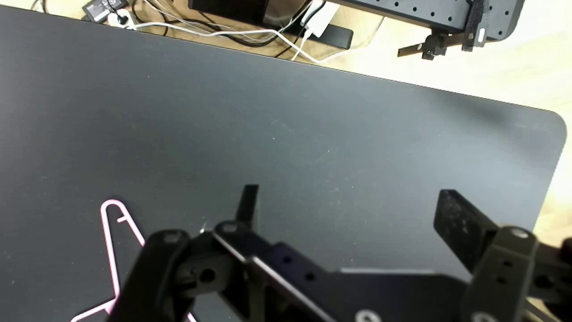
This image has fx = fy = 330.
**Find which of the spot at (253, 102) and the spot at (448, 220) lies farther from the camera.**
the spot at (253, 102)

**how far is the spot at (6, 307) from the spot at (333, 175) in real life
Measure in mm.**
611 mm

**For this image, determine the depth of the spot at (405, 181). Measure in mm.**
600 mm

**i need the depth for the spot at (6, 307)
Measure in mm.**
567 mm

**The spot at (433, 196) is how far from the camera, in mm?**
615 mm

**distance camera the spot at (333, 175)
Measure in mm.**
580 mm

